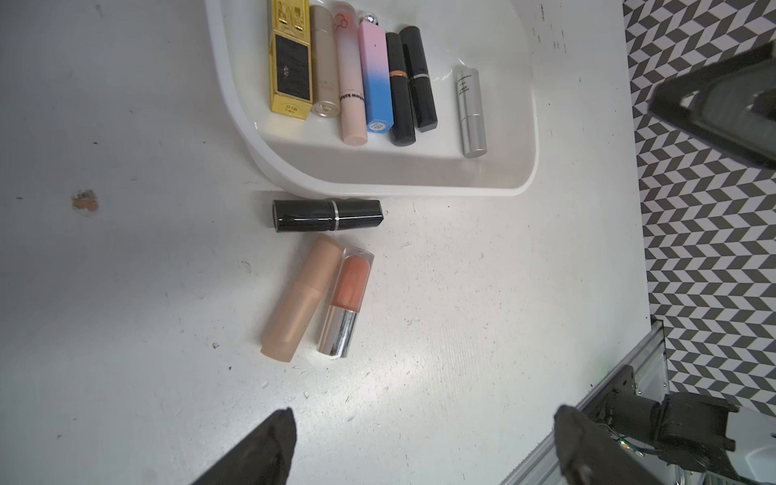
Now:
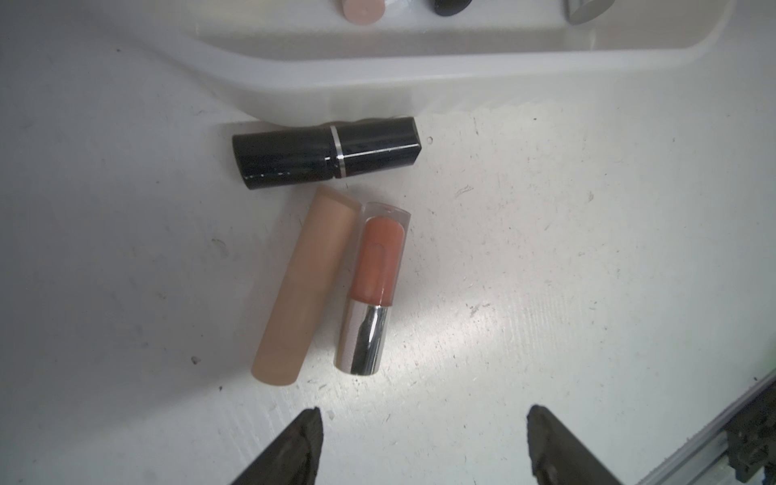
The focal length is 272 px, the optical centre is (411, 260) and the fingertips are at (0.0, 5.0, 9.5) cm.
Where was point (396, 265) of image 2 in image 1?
[363, 286]
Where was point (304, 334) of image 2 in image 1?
[300, 327]
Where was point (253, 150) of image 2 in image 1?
[288, 211]
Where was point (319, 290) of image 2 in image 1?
[313, 298]
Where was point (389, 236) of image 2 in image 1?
[361, 268]
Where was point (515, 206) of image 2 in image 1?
[436, 257]
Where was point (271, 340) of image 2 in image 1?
[278, 329]
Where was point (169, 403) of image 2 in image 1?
[189, 377]
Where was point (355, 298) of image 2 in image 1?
[336, 305]
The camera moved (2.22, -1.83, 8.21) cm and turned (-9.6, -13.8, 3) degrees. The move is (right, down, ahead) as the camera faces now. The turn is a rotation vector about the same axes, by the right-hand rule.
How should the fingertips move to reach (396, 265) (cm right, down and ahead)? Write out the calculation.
Match in image 1: (363, 286)
Lens distortion: small
With the camera's turn undone = (363, 286) rotated by (9.6, 13.8, -3) degrees = (429, 241)
Shift in x = 429 - 396 = 33 px
Pixels from centre = 429 - 411 = 18 px
Depth = (focal length × move right - pixels from centre × move ahead) / shift = (272 × 2.22 - 18 × 8.21) / 33 = (603.84 - 147.78) / 33 = 456.06 / 33 = 13.8 cm
Right of the camera = (x - centre x) × depth / focal length = (396 - 411) × 13.8 / 272 = -0.8 cm
Down from the camera = (y - centre y) × depth / focal length = (265 - 260) × 13.8 / 272 = 0.3 cm
Offset = (right, down, depth) - fingertips = (-0.8, 0.3, 13.8) - (0.0, 5.0, 9.5) = (-0.8, -4.7, 4.3) cm
If I closed now, would that point be between the fingertips? no
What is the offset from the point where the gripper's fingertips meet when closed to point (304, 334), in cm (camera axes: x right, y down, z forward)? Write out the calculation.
Match in image 1: (300, 327)
Lens distortion: small
With the camera's turn undone = (300, 327) rotated by (9.6, 13.8, -3) degrees = (375, 281)
Shift in x = 375 - 304 = 71 px
Pixels from centre = 375 - 411 = -36 px
Depth = (focal length × move right - pixels from centre × move ahead) / shift = (272 × 2.22 - (-36) × 8.21) / 71 = (603.84 - (-295.56)) / 71 = 899.4 / 71 = 12.7 cm
Right of the camera ≈ -5.0 cm
Down from the camera ≈ 3.3 cm
Offset = (right, down, depth) - fingertips = (-5.0, 3.3, 12.7) - (0.0, 5.0, 9.5) = (-5.0, -1.7, 3.2) cm
If I closed now, would that point be between the fingertips? no
